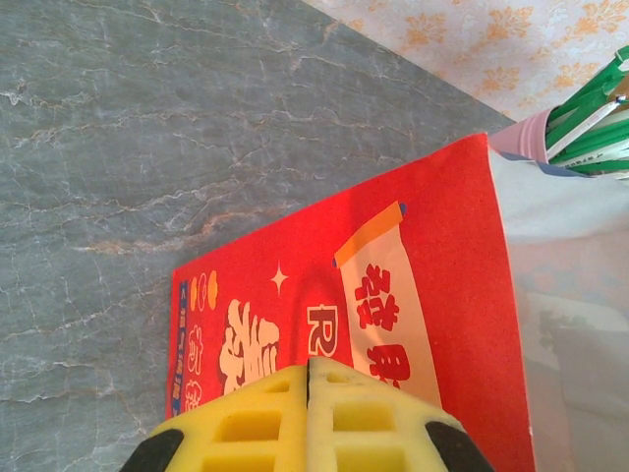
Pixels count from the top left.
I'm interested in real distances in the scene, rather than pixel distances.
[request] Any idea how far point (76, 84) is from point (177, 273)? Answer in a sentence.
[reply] The distance is about 16.6 cm.
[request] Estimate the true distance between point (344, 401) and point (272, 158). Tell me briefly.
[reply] Looks like 32.0 cm.
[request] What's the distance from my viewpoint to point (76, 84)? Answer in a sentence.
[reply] That's 29.5 cm.
